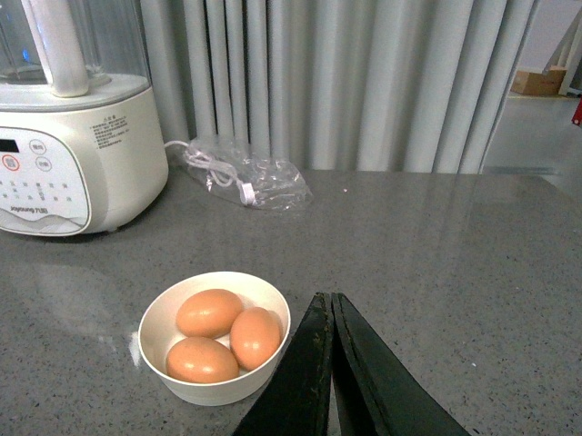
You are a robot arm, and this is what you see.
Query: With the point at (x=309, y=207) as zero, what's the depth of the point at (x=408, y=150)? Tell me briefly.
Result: 12.5 cm.
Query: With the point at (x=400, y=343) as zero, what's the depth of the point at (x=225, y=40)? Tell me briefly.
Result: 23.1 cm.
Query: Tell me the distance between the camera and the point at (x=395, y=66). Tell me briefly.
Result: Approximately 57.7 cm.
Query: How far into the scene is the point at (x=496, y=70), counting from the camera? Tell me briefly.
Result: The depth is 57.9 cm.
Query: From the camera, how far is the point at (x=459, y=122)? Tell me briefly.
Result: Roughly 63.5 cm.
